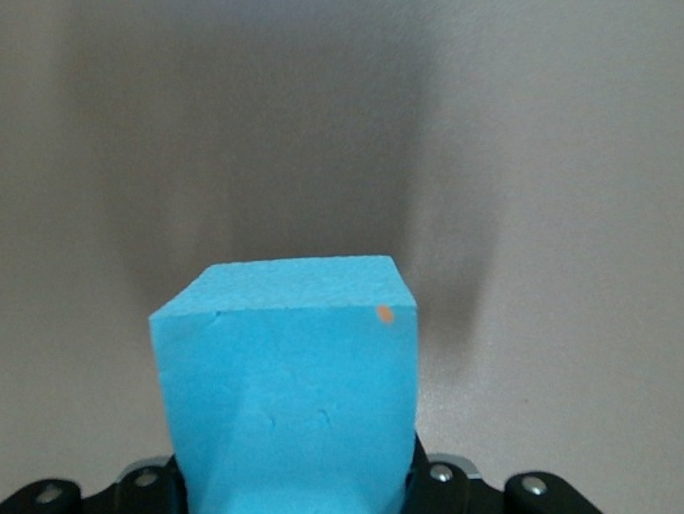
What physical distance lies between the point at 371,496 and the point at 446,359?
7.8 centimetres

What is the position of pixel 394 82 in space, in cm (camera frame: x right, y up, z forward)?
(1.8, 6.0, 17.3)

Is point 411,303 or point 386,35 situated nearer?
point 411,303

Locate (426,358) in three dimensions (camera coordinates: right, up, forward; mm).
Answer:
(31, -36, 184)

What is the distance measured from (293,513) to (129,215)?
0.116m

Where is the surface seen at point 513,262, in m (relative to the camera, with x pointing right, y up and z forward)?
(0.061, -0.002, 0.180)

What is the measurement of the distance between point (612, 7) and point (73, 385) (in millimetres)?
234

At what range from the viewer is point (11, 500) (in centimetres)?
10.5

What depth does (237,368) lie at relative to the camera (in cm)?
10.9

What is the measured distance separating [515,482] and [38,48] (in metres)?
0.199

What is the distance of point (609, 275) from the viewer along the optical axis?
7.09 inches

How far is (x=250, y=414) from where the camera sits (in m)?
0.110

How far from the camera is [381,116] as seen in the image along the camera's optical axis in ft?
0.572

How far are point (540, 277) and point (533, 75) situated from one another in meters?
0.071

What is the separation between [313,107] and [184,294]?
83 mm

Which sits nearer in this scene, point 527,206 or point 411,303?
point 411,303

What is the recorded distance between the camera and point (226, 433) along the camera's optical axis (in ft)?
0.366

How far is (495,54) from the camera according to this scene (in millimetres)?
172

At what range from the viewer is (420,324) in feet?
0.606

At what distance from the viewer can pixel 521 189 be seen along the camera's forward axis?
17.7 centimetres

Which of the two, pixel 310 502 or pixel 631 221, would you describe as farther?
pixel 631 221
